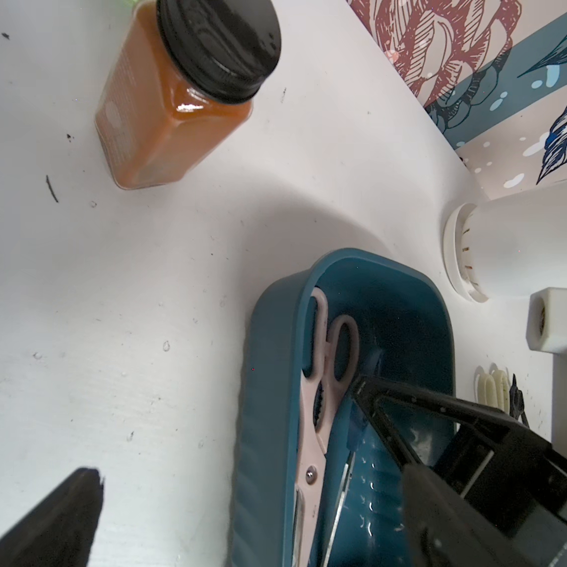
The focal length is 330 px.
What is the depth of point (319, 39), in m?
0.305
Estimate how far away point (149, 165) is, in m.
0.161
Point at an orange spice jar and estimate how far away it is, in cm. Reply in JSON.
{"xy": [200, 50], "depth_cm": 10.4}
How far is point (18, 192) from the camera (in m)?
0.161
